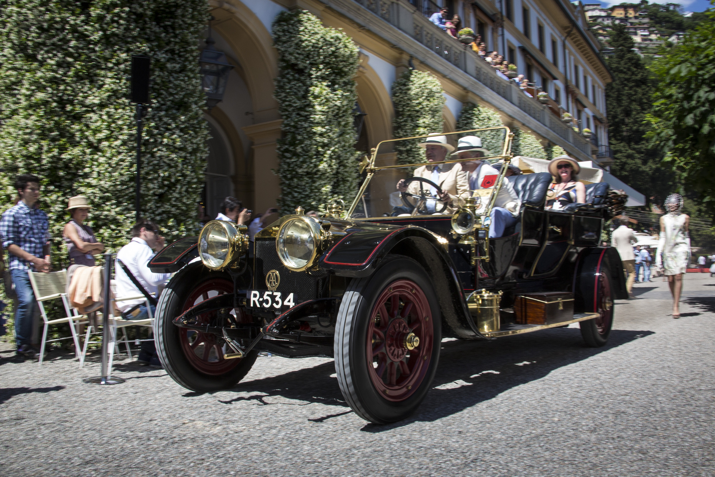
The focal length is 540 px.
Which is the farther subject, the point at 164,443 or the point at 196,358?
the point at 196,358

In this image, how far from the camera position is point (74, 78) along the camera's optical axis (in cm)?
565

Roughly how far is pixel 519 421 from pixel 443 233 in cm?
169

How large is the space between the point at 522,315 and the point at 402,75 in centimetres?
991

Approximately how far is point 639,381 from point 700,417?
0.83 meters

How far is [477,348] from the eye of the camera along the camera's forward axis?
5418 mm

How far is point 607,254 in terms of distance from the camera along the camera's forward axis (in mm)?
5602

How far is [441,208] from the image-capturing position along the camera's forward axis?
4426 millimetres

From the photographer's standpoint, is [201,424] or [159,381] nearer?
[201,424]

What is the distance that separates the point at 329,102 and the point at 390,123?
154 inches

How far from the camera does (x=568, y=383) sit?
378 cm

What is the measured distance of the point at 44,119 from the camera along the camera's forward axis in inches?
217

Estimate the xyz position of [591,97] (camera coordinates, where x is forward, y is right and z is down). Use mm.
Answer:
(39594, 17291, -10403)

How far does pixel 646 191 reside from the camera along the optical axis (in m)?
46.7

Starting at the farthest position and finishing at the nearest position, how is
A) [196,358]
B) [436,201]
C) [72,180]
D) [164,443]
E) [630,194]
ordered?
[630,194]
[72,180]
[436,201]
[196,358]
[164,443]

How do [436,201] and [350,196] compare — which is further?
[350,196]

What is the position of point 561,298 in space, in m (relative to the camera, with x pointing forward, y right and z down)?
(4.55, 1.73, 0.51)

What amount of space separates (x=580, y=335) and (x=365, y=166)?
3254mm

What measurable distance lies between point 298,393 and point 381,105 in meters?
10.2

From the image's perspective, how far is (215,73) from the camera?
7.62m

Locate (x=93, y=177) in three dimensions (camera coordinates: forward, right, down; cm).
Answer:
(571, -281, -65)

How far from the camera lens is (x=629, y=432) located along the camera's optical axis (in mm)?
2721

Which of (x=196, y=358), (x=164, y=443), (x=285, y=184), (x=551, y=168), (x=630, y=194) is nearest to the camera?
(x=164, y=443)
